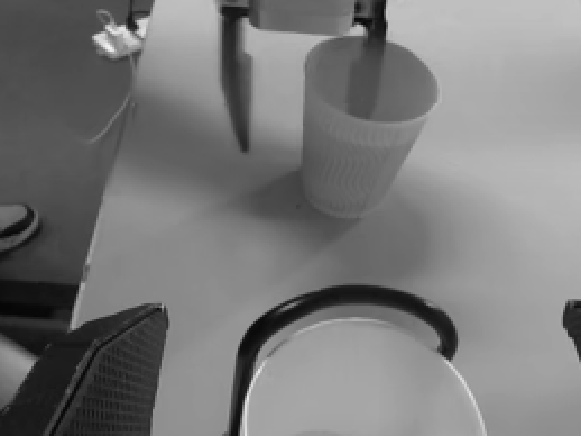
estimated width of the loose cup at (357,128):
63 millimeters
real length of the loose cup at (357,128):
95 millimeters
